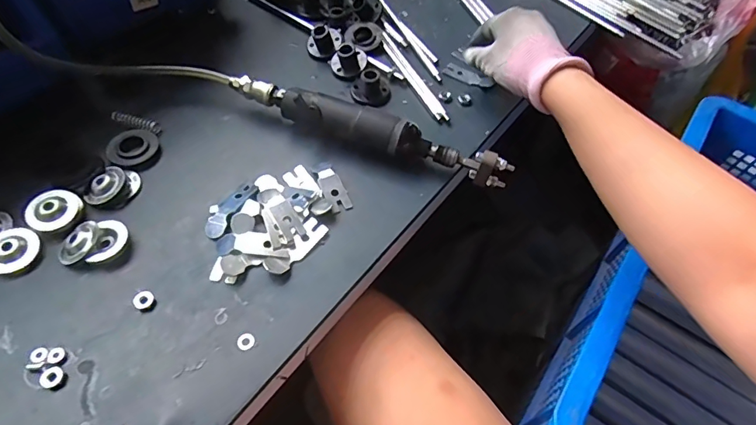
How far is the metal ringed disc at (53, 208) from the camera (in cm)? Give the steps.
Edge pixels: (24, 210), (83, 210)
Real span ~ 5.0 cm
Span in the image = 83 - 24 = 59 px
Focal length ~ 460 px
Distance from the camera = focal length * real span / span in the image = 460 * 5.0 / 59 = 39.0 cm
